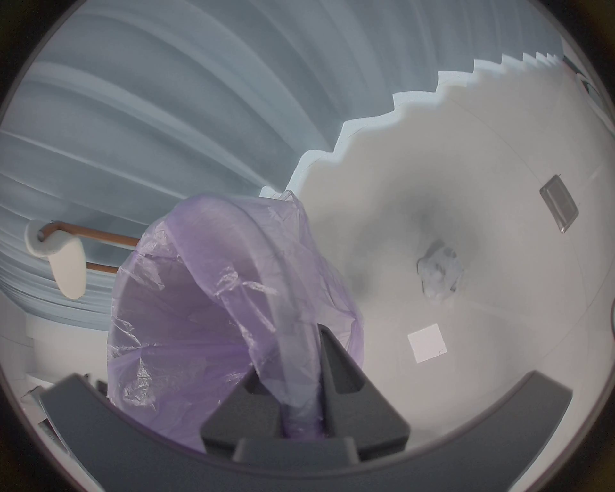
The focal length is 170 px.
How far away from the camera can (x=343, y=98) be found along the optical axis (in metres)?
0.379

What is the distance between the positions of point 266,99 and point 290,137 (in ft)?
0.479

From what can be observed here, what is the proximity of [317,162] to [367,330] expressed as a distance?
52.3cm

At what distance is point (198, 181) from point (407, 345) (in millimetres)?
694

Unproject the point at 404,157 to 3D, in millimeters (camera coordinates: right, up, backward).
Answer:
(257, 235, -369)

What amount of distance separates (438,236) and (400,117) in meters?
0.384

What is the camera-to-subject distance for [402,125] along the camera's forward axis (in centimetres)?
38.0

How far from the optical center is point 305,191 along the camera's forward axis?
0.534 metres

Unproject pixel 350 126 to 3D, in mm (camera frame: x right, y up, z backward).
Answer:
(142, 398, -466)

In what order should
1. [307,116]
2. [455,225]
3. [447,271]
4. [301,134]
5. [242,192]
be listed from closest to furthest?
[447,271] → [455,225] → [307,116] → [301,134] → [242,192]

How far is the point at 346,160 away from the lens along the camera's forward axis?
0.468 m

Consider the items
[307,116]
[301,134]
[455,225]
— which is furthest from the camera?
[301,134]

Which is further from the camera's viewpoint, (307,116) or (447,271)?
(307,116)

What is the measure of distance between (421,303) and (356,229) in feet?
0.753

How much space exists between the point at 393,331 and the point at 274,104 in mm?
604

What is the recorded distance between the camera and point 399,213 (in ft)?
1.173

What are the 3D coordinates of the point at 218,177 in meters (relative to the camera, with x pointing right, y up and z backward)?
(-0.284, 0.219, -0.469)

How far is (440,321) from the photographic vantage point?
26.0cm

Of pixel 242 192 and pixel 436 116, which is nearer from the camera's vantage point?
pixel 436 116

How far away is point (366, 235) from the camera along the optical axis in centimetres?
39.5

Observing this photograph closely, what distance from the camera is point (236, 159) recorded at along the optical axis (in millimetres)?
383

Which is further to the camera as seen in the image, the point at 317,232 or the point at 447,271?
the point at 317,232

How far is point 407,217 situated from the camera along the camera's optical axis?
345 millimetres
